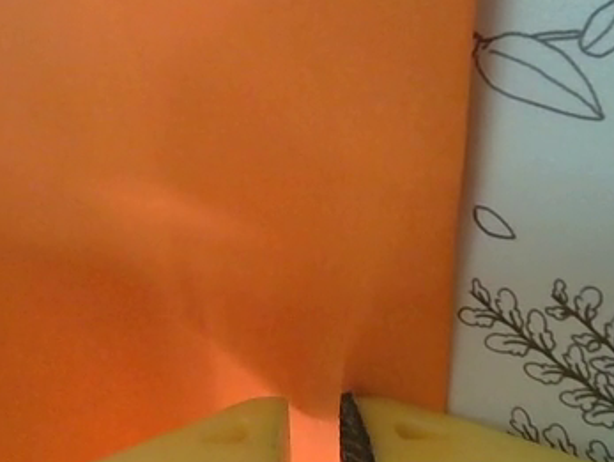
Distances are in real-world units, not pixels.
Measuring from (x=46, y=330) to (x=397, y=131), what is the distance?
90 mm

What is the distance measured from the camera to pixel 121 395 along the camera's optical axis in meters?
0.13

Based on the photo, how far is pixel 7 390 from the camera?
0.14 m

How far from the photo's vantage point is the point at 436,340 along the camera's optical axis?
0.08 m

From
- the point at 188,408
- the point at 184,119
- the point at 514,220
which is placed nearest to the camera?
the point at 514,220

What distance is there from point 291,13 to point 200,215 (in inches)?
1.33

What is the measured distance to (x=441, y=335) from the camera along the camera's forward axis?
0.08 meters

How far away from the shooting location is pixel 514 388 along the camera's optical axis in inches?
3.05

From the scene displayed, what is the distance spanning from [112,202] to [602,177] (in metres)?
0.07

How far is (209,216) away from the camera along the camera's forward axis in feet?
0.31

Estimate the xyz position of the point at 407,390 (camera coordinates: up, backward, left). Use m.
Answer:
(-0.019, -0.087, -0.012)

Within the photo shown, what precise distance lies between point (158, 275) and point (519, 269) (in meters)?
0.06

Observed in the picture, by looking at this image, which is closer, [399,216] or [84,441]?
[399,216]

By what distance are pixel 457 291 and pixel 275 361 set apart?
0.111 feet

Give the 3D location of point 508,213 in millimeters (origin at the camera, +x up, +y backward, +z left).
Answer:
(2, -68, -20)

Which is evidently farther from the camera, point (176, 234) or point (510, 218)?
point (176, 234)

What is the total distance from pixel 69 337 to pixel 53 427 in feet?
0.07

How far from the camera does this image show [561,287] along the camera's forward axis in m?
0.07

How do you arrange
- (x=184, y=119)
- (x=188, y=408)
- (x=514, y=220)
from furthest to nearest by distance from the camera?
(x=188, y=408) > (x=184, y=119) > (x=514, y=220)

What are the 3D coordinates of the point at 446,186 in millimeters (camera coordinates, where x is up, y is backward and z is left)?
(5, -70, -14)

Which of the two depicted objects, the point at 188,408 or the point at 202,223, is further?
the point at 188,408

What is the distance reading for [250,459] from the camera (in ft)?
0.24

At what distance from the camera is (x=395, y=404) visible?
0.09m
